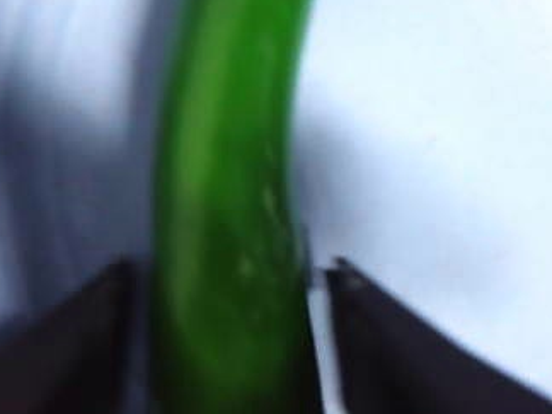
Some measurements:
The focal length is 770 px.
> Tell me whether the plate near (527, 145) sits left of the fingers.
No
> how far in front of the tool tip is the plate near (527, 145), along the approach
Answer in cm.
6.3 cm
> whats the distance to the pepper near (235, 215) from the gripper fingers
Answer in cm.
1.8 cm
